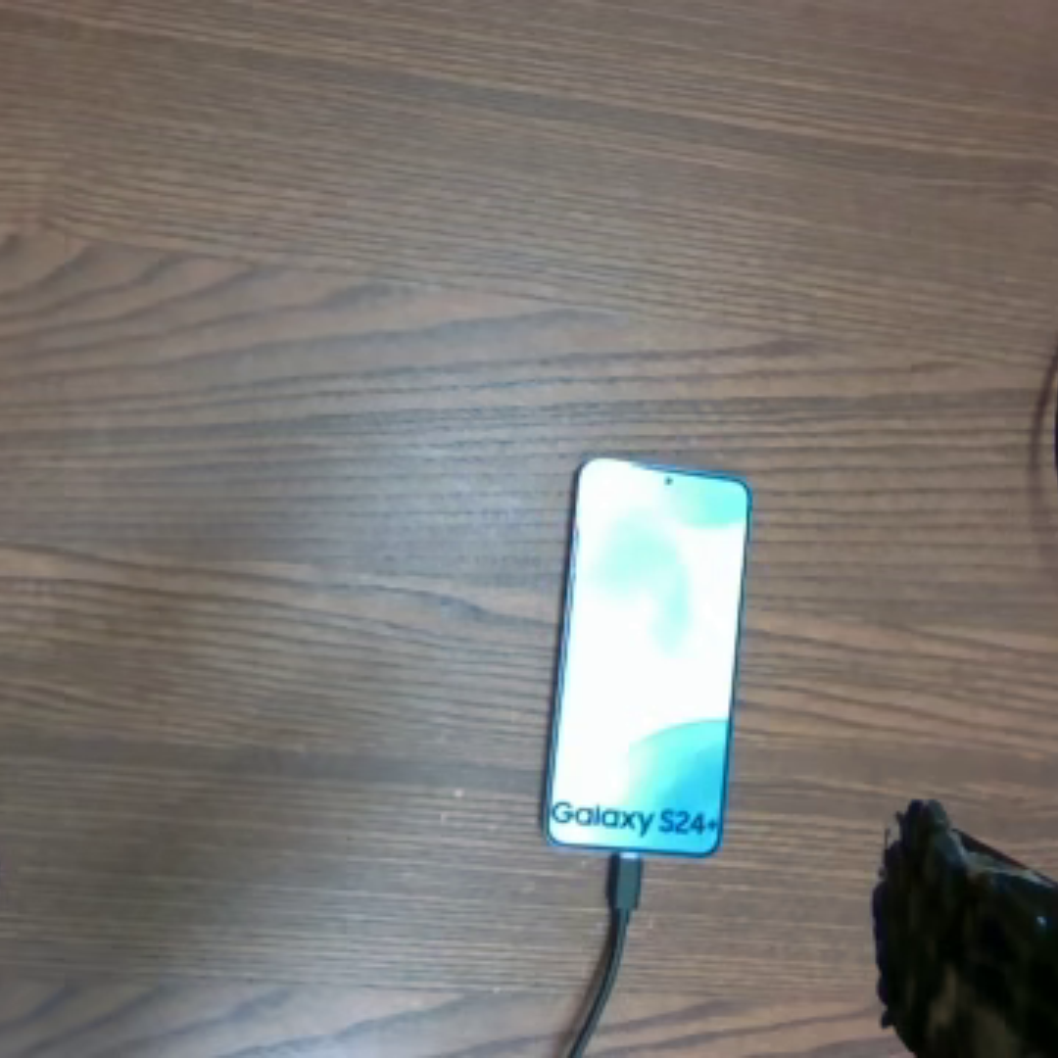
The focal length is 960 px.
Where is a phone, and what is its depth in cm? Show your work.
Pixel: (659, 515)
Endpoints: (630, 849), (668, 469)
Size in the image = √((668 − 630)² + (849 − 469)²) = 382 px
Actual size ≈ 15.8 cm
Distance from the camera = focal length × actual size / size in the image = 960 × 15.8 / 382 = 39.7 cm
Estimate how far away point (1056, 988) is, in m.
0.072
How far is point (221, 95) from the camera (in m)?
0.394
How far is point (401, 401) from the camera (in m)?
0.396
